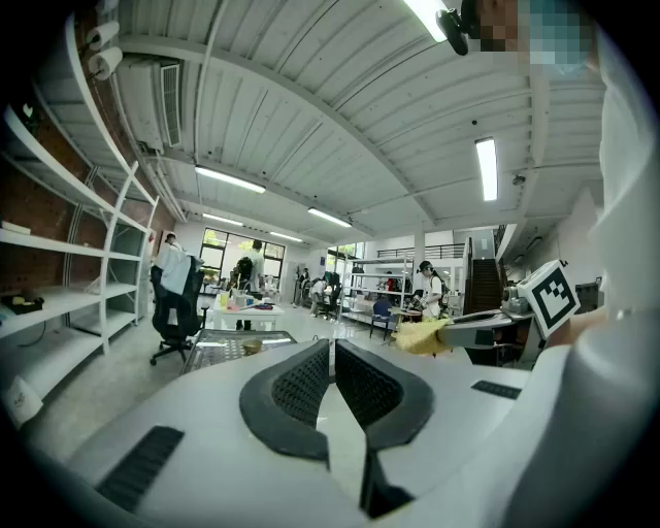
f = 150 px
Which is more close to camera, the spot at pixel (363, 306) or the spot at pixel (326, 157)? spot at pixel (326, 157)
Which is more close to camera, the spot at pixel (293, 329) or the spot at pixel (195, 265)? spot at pixel (195, 265)
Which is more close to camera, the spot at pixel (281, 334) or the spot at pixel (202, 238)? spot at pixel (281, 334)
